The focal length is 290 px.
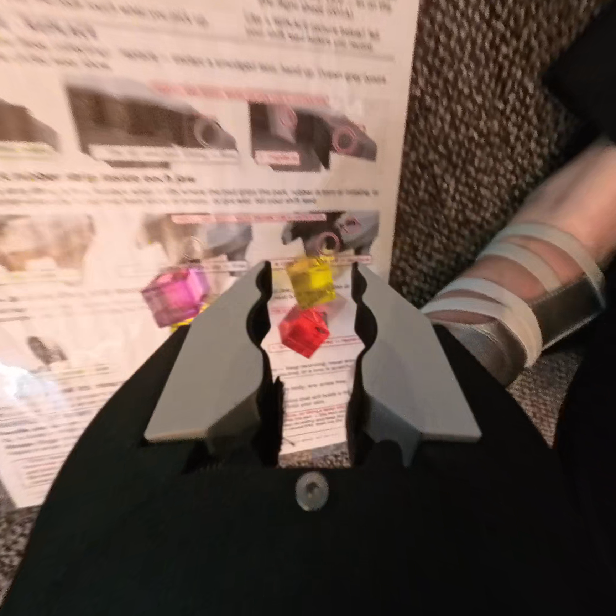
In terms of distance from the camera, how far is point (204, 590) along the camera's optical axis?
42 mm

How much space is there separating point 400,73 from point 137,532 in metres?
0.225

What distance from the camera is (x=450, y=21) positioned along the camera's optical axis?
158 mm

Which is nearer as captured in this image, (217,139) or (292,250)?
(217,139)

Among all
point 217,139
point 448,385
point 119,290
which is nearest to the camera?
point 448,385

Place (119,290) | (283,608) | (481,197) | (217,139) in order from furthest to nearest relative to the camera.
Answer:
(481,197), (119,290), (217,139), (283,608)

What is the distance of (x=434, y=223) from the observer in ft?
0.679

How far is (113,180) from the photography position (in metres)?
0.157

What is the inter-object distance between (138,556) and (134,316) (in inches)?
6.72

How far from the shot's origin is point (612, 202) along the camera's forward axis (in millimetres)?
162

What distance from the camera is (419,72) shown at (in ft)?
0.544

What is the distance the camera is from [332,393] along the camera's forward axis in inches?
9.80

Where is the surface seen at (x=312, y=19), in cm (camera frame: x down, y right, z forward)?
(-15.3, 0.2, 14.5)

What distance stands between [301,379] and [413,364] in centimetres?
16.6

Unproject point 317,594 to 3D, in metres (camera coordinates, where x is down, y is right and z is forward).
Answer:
(0.039, 0.001, 0.041)

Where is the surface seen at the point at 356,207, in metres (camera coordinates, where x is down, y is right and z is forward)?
(-0.069, 0.033, 0.190)

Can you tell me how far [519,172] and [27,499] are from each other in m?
0.438

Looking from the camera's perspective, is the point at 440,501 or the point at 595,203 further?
the point at 595,203

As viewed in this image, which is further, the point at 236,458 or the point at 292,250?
the point at 292,250

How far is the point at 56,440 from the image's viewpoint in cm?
21.2

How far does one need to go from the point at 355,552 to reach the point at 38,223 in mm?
208

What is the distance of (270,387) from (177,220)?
134 mm

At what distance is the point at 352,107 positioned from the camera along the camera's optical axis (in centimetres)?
16.6
